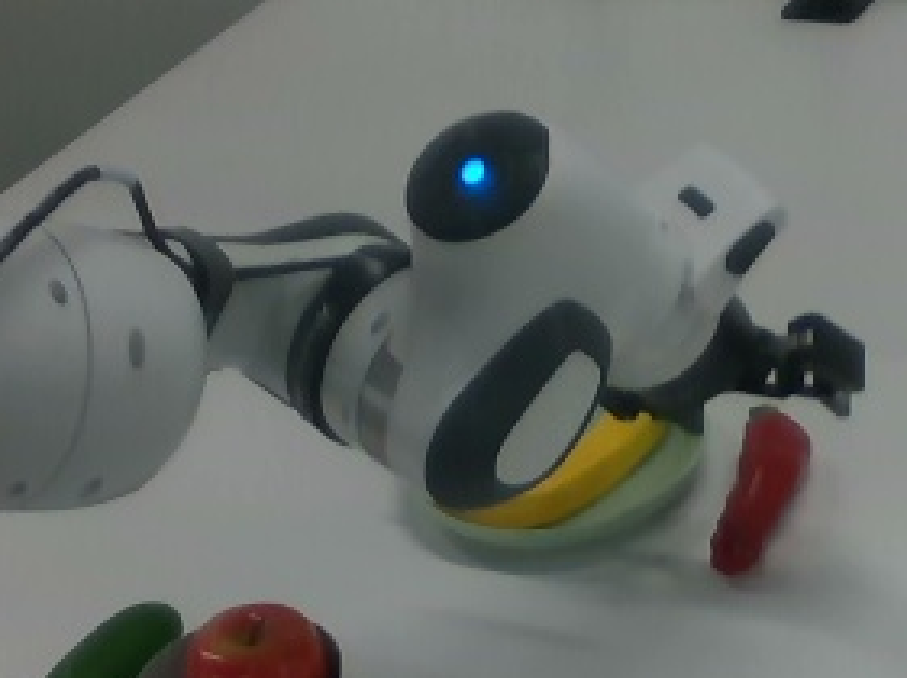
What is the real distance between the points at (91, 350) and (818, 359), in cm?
45.6
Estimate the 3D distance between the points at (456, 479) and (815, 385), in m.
0.273
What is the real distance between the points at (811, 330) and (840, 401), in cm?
8.6
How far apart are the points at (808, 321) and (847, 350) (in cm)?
4.4
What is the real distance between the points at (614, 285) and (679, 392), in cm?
13.1
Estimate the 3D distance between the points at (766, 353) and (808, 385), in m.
0.042
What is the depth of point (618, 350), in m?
0.949
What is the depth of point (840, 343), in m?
1.053
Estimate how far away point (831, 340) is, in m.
1.048
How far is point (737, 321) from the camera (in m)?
1.016
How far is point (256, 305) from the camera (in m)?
0.908
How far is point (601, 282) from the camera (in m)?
0.892
